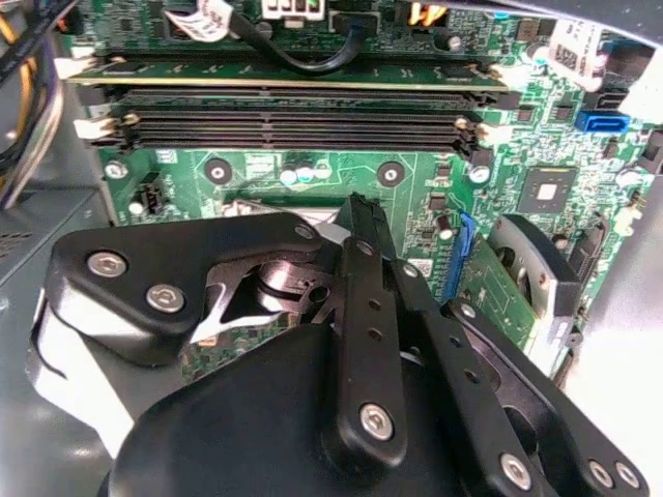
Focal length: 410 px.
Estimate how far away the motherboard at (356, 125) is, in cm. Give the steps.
Actual span: about 24.7 cm
Edge pixels: (63, 24), (631, 221)
Span in pixels = sqrt((631 - 63)^2 + (221 - 24)^2) = 601 px
Distance from the camera = focal length * actual span / span in pixels = 410 * 24.7 / 601 = 16.9 cm
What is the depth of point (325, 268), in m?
0.113
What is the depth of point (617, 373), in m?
0.212
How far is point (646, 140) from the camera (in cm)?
17.1
